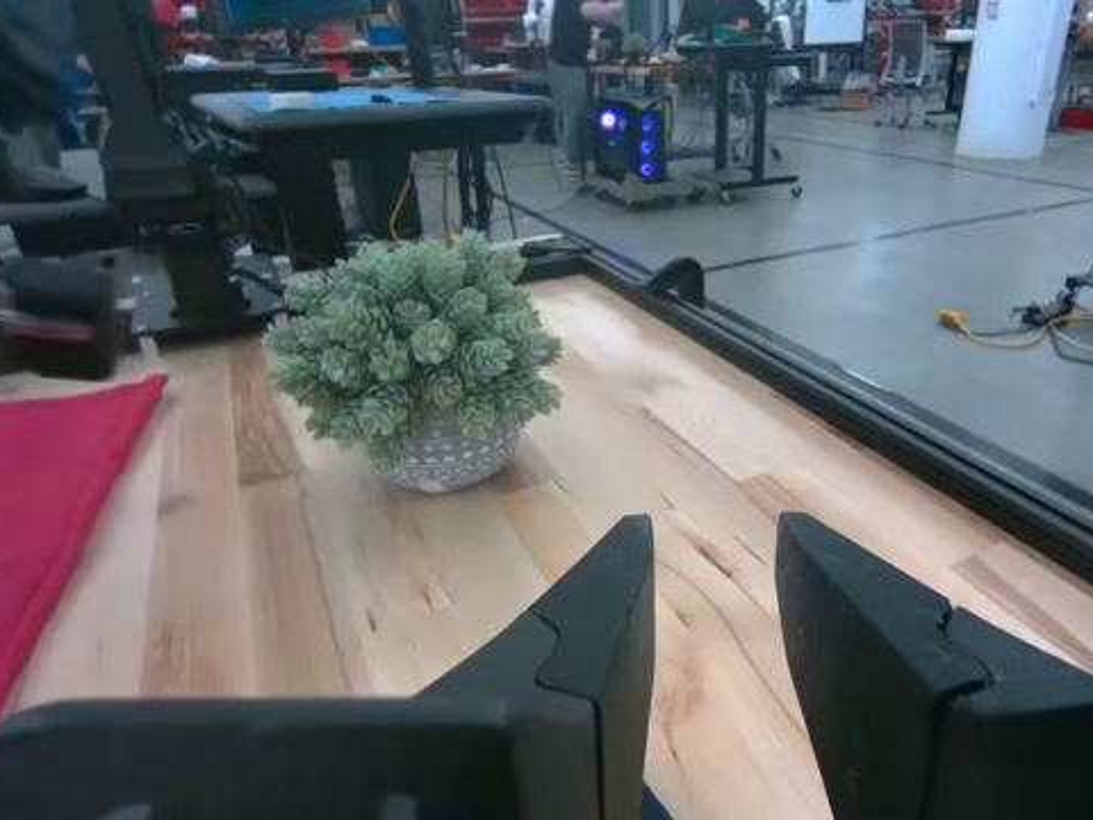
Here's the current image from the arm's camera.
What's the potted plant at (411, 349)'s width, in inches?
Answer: 5.0 inches
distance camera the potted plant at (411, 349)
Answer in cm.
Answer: 35.6 centimeters
